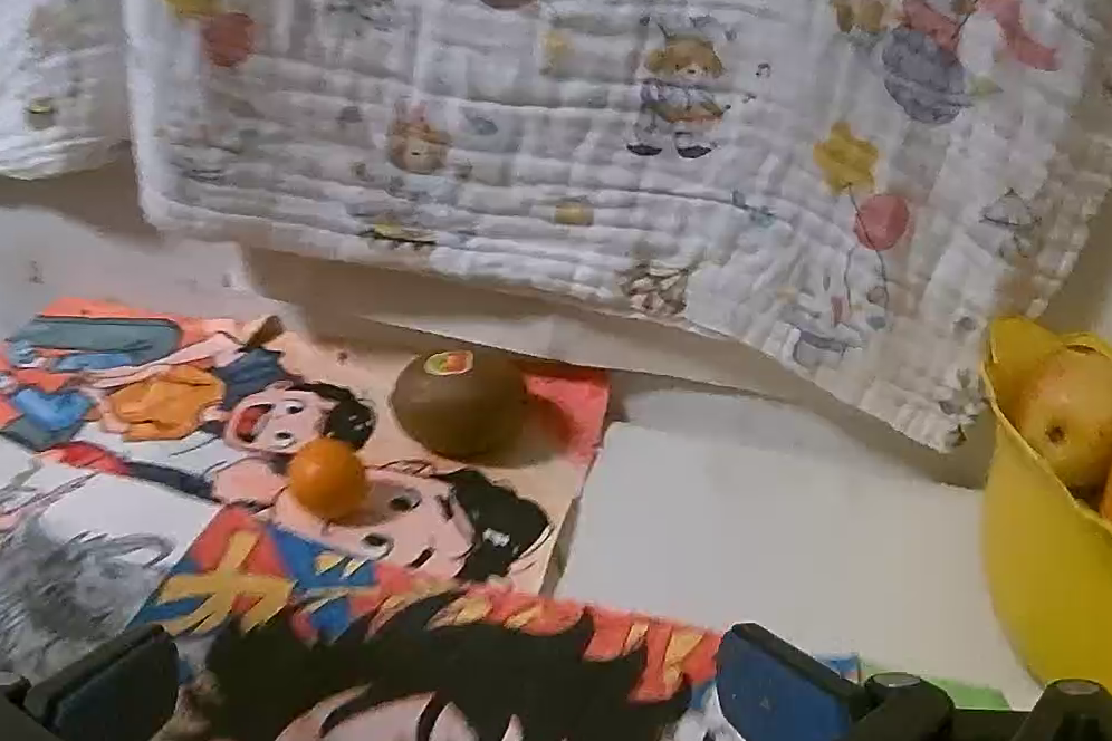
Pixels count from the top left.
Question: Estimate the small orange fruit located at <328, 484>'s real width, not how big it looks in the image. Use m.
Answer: 0.036 m or so.

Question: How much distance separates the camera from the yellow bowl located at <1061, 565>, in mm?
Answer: I'd estimate 221 mm.

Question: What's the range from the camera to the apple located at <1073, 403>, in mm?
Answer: 257 mm, roughly.

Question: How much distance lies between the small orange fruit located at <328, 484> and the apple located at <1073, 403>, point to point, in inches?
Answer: Roughly 12.1 in.

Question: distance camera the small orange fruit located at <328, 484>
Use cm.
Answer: It's roughly 34.8 cm from the lens.

